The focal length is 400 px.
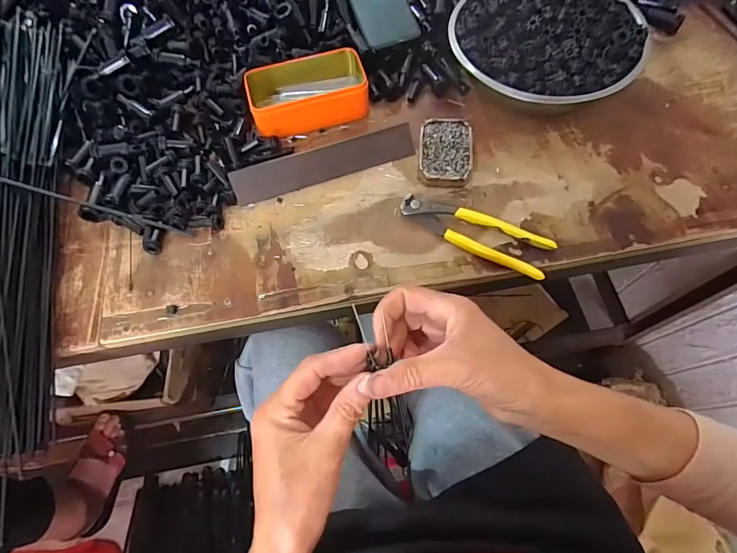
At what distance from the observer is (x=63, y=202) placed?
18.86 inches

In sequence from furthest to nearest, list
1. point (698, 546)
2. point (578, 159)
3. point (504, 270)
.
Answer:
1. point (698, 546)
2. point (578, 159)
3. point (504, 270)

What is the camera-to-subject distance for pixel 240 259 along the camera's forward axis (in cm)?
44.5

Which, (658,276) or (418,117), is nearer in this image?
(418,117)

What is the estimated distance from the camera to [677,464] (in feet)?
0.91

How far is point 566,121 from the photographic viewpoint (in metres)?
0.49

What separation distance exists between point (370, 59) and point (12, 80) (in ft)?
1.42

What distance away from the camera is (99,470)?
0.85 m

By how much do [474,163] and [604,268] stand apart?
187mm

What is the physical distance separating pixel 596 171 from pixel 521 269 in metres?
0.16

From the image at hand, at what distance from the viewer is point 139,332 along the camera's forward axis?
416 millimetres

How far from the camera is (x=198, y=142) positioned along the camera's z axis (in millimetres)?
494

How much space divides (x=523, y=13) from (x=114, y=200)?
520 mm

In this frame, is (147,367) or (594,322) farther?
(594,322)

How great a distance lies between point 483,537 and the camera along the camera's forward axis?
0.43m

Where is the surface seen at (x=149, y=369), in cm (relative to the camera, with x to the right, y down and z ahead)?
(-49.8, 21.2, 92.1)

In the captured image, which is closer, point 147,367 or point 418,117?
point 418,117

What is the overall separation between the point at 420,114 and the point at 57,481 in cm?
94.9

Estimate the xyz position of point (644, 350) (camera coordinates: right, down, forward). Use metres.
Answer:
(0.608, 0.163, 0.891)

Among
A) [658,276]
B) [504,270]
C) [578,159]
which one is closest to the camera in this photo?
[504,270]

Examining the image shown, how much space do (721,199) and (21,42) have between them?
841 millimetres

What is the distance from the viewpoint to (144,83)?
514 millimetres

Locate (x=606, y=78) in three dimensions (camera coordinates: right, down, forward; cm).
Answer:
(26.0, -21.6, 44.1)
